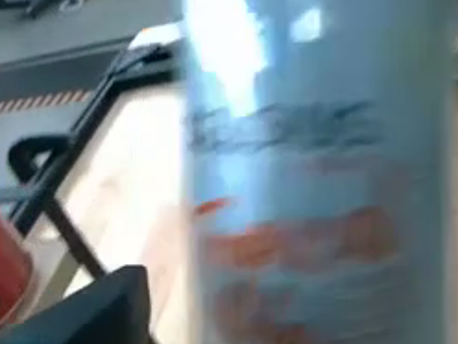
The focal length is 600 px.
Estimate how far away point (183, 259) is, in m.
0.48
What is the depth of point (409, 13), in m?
0.10
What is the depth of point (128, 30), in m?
3.24
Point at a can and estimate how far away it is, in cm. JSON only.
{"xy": [313, 184], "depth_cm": 9.9}
